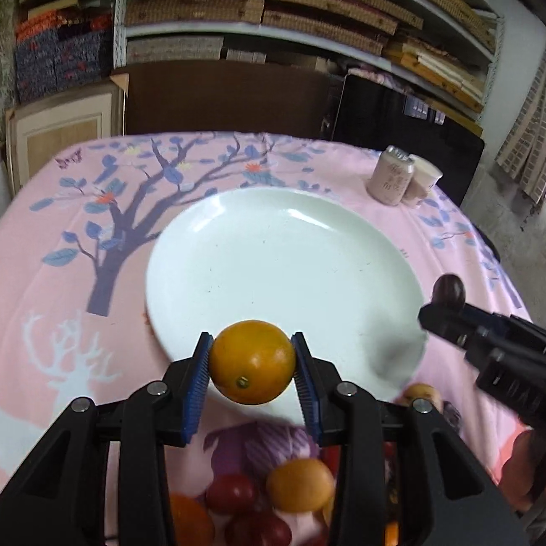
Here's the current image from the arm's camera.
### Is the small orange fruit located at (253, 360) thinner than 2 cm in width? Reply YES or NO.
NO

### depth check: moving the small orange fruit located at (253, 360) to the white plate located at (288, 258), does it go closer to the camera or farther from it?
farther

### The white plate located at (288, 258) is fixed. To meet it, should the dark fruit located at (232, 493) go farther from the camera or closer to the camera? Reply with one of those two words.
farther

